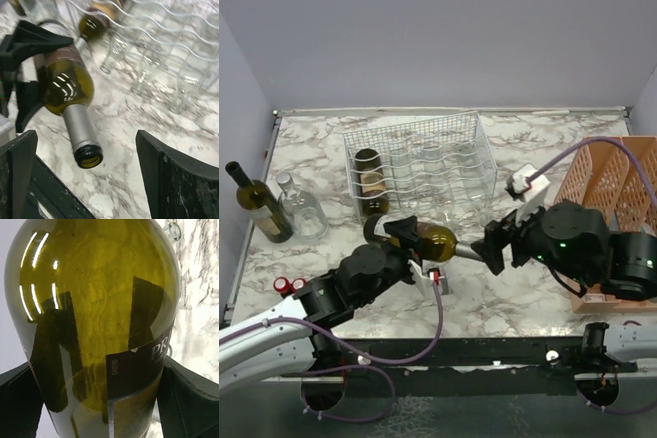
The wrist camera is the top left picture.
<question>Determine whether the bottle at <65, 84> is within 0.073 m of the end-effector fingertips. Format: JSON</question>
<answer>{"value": false}</answer>
